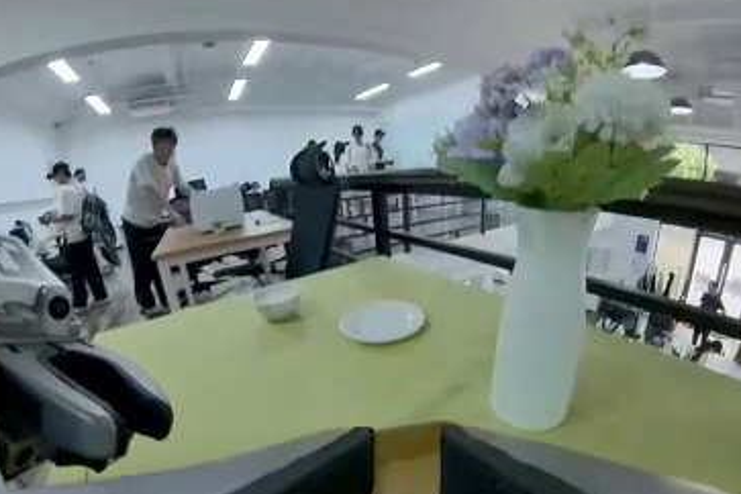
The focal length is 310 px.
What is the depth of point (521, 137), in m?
0.195
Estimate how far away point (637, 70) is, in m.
2.512
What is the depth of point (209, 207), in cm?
161.6
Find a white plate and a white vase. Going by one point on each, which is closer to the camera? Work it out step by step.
White plate: pixel (376, 321), depth ≈ 55.5 cm
White vase: pixel (539, 339), depth ≈ 27.8 cm
Depths: 27.8 < 55.5
Closer to the camera: white vase
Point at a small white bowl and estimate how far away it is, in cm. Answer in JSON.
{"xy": [280, 303], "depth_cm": 56.1}
